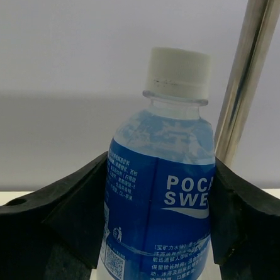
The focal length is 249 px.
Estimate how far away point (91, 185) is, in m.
0.11
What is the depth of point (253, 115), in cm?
37.0
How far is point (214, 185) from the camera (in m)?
0.11
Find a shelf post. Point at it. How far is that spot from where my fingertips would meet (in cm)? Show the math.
Where the fingertips would meet: pixel (158, 159), depth ≈ 14.9 cm
Shelf post: pixel (253, 67), depth ≈ 19.6 cm
Forward = object depth - fingertip depth = 19.6 - 14.9 = 4.7 cm
Right of the fingertips ≈ 7.4 cm
Down from the fingertips ≈ -6.7 cm
Straight-line distance = √(forward² + right² + down²) = √(4.7² + 7.4² + (-6.7)²) = 11.0 cm
